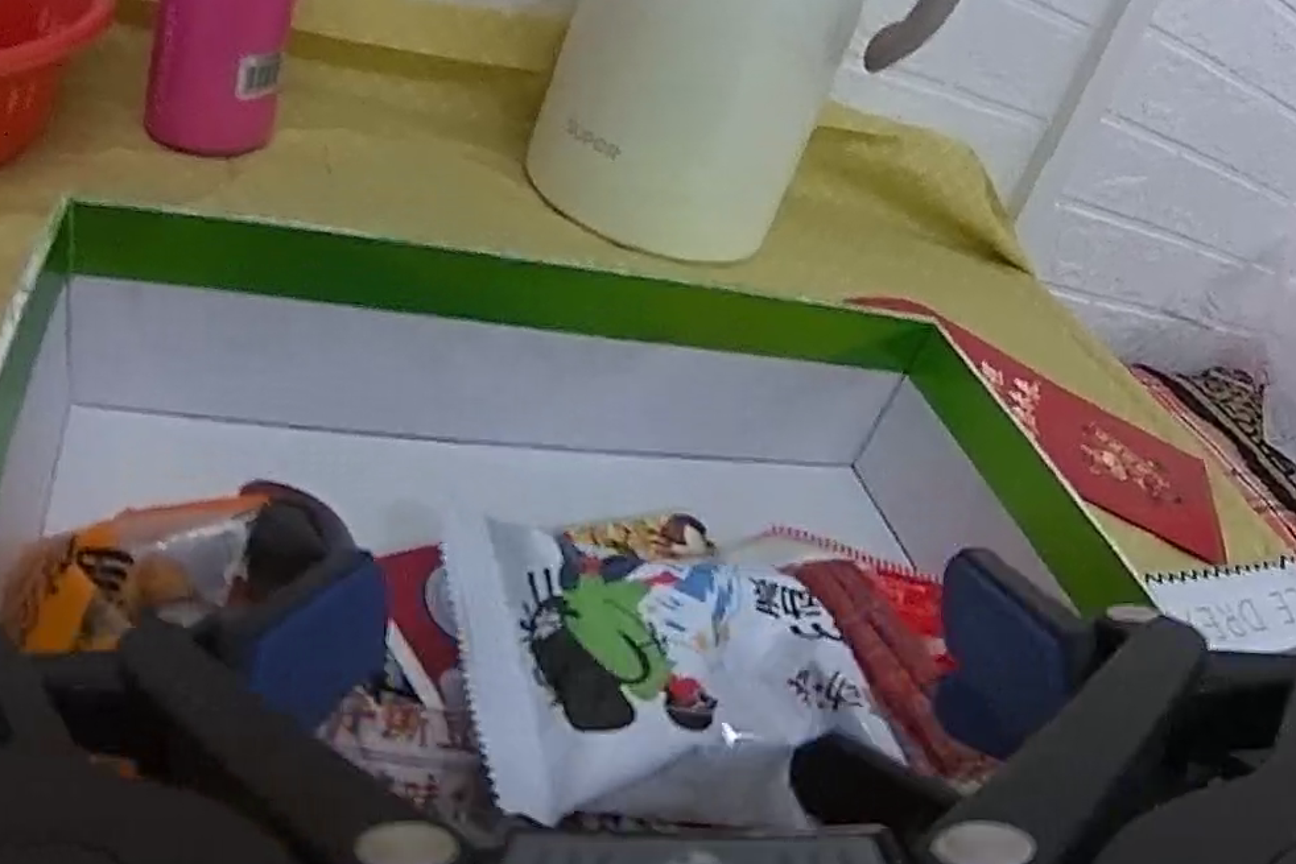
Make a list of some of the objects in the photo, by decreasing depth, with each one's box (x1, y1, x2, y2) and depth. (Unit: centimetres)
1. red envelope: [851, 297, 1227, 565]; 45.0 cm
2. white snack packet: [443, 517, 901, 831]; 17.1 cm

